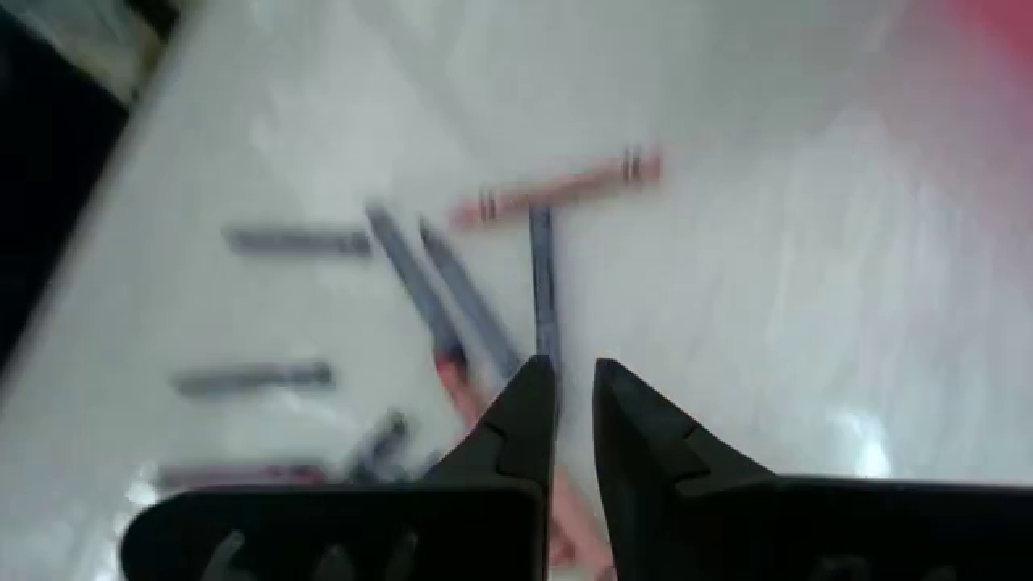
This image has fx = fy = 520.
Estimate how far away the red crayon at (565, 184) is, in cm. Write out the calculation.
Actual size ≈ 9.8 cm
Edges: (453, 213), (660, 161)
Size in pixels = √((660 − 453)² + (213 − 161)²) = 213 px
Distance from the camera = focal length × actual size / size in pixels = 520 × 9.8 / 213 = 23.9 cm
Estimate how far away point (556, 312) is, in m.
0.227
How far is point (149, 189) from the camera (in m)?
0.338
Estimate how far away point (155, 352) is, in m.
0.289
